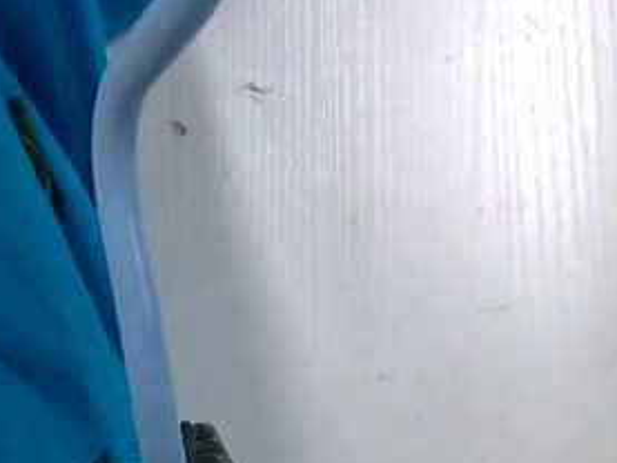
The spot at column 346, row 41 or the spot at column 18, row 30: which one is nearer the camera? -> the spot at column 18, row 30
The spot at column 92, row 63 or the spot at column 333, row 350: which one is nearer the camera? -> the spot at column 92, row 63
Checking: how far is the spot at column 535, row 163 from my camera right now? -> 29.0 cm
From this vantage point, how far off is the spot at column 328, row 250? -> 28.2 cm
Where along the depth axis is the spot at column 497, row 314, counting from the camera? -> 28.5 cm
